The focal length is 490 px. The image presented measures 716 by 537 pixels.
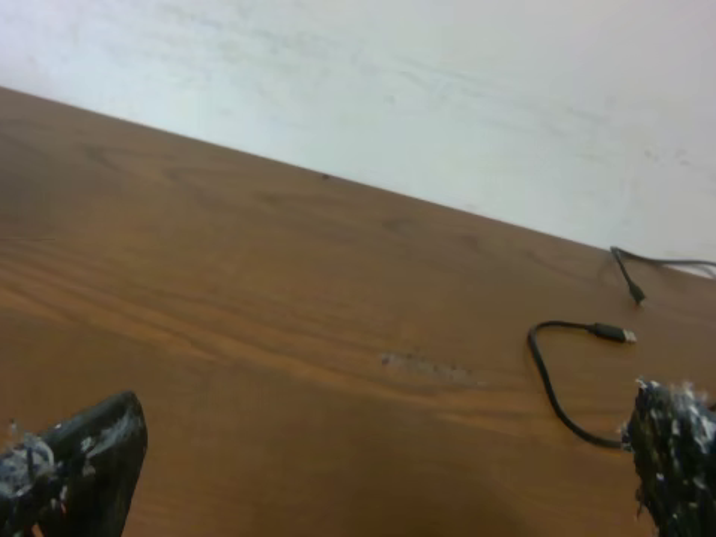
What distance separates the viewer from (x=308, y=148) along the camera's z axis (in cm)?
60.7

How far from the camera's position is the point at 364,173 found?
614 millimetres

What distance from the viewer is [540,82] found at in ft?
1.75

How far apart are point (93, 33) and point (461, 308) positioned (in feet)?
1.73

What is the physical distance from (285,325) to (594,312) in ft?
1.04

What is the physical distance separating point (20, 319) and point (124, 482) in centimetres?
28.7

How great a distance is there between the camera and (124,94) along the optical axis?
60.5cm

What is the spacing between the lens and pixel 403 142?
1.927ft

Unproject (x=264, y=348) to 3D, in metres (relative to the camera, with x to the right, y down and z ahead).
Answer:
(-0.065, 0.056, 0.344)

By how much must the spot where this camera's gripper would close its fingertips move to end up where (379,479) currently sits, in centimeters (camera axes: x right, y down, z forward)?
(0.9, 8.7, 18.2)

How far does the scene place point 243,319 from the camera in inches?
14.35

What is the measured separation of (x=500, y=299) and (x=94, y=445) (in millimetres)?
427

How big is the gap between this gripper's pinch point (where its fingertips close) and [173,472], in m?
0.20

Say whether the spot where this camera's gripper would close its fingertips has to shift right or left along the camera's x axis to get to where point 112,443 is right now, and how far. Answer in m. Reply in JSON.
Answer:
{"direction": "left", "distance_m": 0.047}

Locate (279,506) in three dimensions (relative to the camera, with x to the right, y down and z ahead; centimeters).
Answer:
(-4.0, 12.3, 25.3)

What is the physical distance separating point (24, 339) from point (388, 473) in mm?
238

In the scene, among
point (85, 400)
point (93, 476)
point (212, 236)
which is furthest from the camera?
point (212, 236)

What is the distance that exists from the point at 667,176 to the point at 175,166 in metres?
0.57

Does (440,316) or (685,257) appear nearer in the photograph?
(440,316)

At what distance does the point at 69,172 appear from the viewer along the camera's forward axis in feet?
1.59

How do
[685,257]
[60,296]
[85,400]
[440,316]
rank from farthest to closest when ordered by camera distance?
[685,257] > [440,316] > [60,296] > [85,400]

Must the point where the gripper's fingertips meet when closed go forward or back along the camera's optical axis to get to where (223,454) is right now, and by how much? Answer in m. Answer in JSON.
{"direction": "forward", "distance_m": 0.176}

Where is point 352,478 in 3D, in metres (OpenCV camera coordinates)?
(-0.003, 0.119, 0.275)

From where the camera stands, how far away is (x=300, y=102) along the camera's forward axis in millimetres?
580

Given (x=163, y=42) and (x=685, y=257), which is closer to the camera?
(x=163, y=42)

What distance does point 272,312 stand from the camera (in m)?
0.38

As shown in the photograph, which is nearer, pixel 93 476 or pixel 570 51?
pixel 93 476
